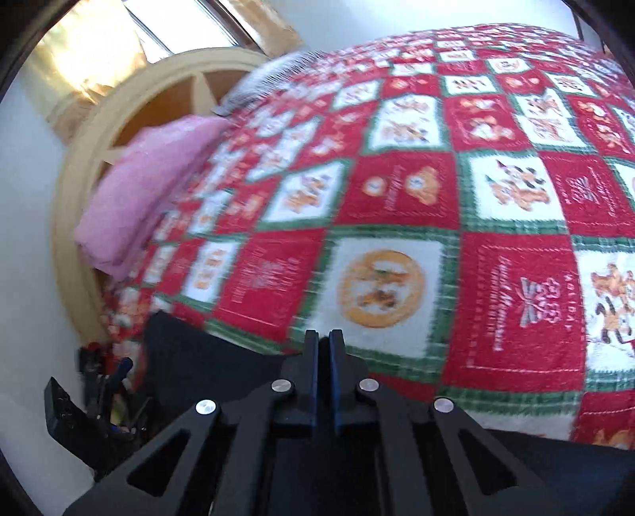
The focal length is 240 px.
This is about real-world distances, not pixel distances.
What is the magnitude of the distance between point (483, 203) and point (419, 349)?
111 mm

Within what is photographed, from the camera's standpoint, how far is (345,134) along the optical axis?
264mm

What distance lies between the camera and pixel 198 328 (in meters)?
0.215

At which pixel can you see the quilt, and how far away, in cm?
[516, 298], 10.1 cm

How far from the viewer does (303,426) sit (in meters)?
0.062

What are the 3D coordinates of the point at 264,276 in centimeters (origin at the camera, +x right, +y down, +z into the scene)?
(-4.5, 0.3, 19.7)

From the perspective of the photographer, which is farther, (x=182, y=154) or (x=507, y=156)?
(x=182, y=154)

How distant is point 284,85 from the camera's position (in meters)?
0.707

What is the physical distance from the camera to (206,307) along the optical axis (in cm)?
22.1

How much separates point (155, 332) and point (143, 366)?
119 mm

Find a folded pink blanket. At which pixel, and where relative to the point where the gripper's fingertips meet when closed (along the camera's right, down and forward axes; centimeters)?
(151,186), offset (-42.3, -25.3, 34.5)

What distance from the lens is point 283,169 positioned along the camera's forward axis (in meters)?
0.289

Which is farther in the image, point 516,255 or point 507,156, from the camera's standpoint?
point 507,156

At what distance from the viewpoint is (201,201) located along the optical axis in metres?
0.394

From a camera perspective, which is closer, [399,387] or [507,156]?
[399,387]

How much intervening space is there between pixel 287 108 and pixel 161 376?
56.5 cm

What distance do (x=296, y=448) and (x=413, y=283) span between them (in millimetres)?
112

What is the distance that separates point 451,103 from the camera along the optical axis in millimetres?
213

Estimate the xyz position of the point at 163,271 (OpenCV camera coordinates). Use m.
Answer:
(-0.252, -0.002, 0.335)
